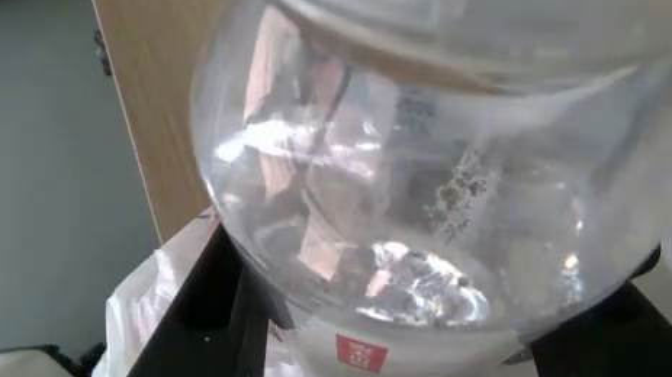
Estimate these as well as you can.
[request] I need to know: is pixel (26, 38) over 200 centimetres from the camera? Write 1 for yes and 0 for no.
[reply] 0
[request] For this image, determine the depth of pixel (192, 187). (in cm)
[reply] about 30.7 centimetres
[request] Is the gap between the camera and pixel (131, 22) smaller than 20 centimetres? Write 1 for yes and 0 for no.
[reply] 0
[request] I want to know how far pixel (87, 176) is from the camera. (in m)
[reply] about 1.039 metres
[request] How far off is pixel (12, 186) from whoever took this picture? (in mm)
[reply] about 1023 millimetres
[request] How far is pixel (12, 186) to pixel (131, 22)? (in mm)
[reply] about 859 millimetres
